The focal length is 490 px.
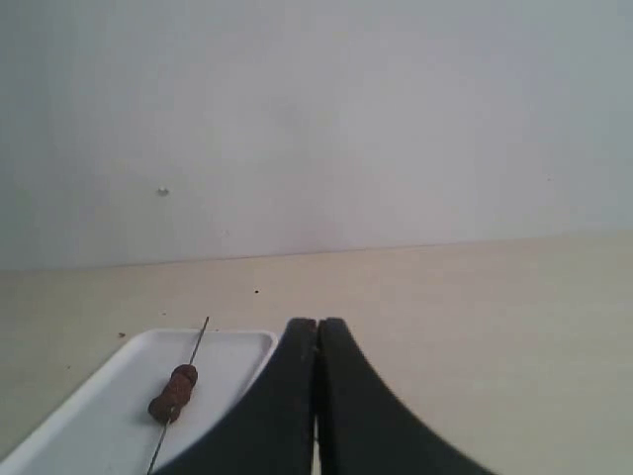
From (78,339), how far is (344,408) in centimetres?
63.2

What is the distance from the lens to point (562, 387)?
0.394 m

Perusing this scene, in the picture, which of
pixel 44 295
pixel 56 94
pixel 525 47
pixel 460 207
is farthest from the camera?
pixel 44 295

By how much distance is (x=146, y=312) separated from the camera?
65.5cm

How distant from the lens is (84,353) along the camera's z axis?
1.921 ft

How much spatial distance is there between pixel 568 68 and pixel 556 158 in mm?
109

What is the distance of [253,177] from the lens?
70.5 cm

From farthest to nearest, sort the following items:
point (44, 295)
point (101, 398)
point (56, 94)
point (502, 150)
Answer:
point (44, 295)
point (56, 94)
point (502, 150)
point (101, 398)

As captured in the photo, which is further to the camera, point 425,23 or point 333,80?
point 333,80

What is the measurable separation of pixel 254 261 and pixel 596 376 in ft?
1.573

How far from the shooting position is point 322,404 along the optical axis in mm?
95

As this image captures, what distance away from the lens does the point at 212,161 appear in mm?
707

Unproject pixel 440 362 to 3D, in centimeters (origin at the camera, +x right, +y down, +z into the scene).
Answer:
(11.4, 13.2, 44.6)

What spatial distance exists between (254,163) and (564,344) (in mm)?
443

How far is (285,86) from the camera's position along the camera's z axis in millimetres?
638

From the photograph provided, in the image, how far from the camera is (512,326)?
0.481 metres

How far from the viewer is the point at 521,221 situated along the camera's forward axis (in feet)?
2.154

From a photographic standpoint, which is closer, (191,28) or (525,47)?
(525,47)

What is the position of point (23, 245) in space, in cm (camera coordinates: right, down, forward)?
(-50.3, 4.8, 84.9)

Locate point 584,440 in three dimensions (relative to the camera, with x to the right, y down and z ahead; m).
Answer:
(0.188, 0.156, 0.344)

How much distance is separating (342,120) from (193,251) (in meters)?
0.327

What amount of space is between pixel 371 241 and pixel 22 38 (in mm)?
565

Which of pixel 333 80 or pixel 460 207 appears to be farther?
pixel 460 207
